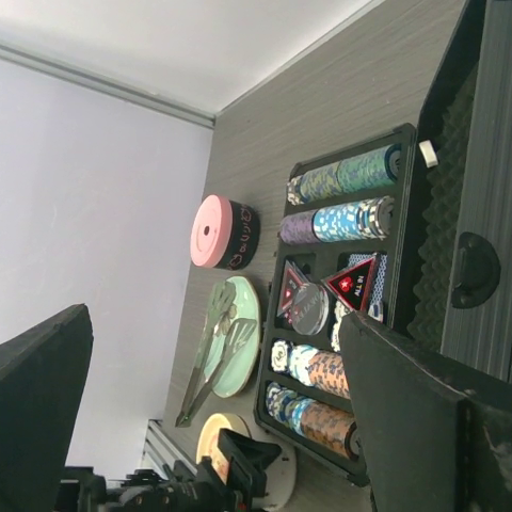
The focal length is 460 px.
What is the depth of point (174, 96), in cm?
103.7
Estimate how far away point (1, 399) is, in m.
0.09
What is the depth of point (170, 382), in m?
1.01
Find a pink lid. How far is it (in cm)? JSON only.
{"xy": [211, 228], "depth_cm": 76.6}
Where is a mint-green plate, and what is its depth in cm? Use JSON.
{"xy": [240, 365], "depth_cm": 69.8}
